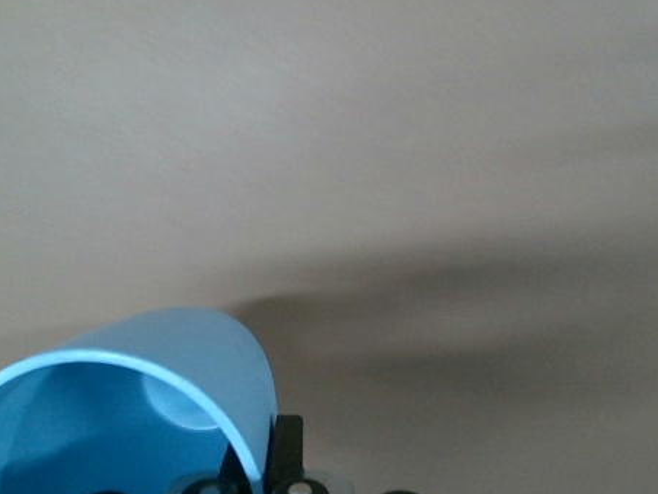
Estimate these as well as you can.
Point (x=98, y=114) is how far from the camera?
266mm.
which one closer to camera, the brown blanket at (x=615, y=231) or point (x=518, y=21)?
This image doesn't seem to have a brown blanket in it.
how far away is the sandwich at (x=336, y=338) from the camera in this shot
This image doesn't seem to have a sandwich in it.
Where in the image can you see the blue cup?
(x=109, y=442)
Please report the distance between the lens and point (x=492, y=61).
I'd say 275mm.
